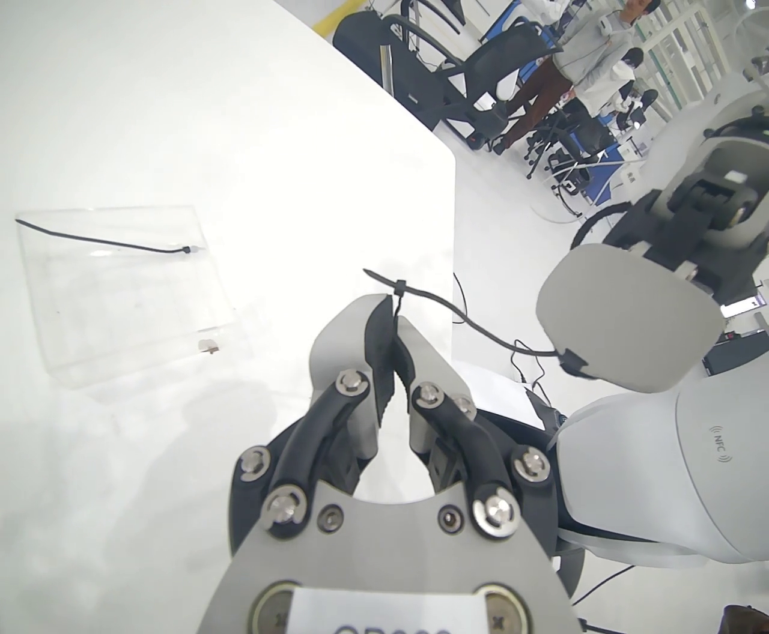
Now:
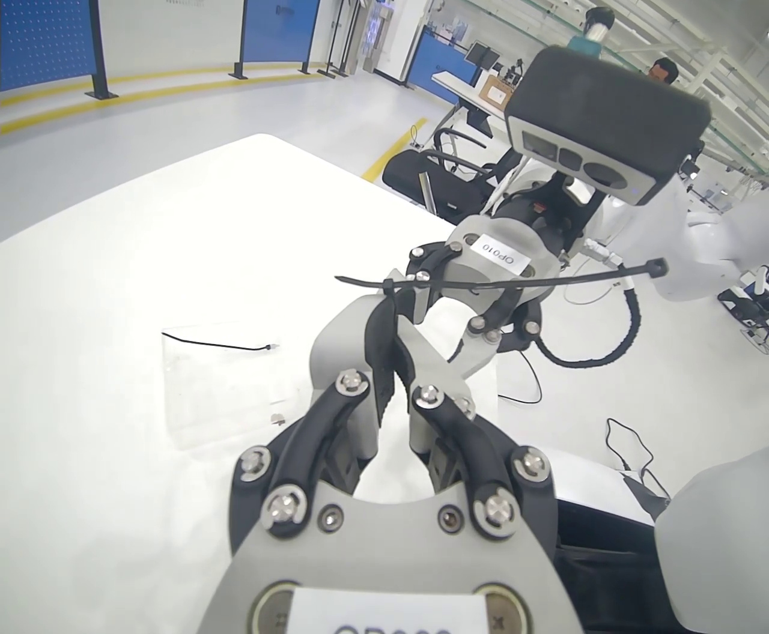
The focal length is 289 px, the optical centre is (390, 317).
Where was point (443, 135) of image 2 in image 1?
[411, 5]
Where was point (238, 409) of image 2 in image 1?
[151, 334]
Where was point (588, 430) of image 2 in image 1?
[498, 348]
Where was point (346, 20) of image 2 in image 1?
out of view
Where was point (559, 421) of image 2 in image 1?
[476, 339]
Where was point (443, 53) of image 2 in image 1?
out of view
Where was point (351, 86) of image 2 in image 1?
out of view
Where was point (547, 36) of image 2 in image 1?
out of view
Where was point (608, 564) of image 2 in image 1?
hidden
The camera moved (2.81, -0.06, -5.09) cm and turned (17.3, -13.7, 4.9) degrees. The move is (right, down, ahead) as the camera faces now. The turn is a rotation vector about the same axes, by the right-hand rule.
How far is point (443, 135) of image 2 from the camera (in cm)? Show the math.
Same point in image 1: (411, 5)
Lens distortion: too large to triangulate
Depth by eye ≈ 169.2 cm
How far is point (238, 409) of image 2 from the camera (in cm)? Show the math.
Same point in image 1: (151, 334)
Lens distortion: too large to triangulate
Depth by eye ≈ 25.9 cm
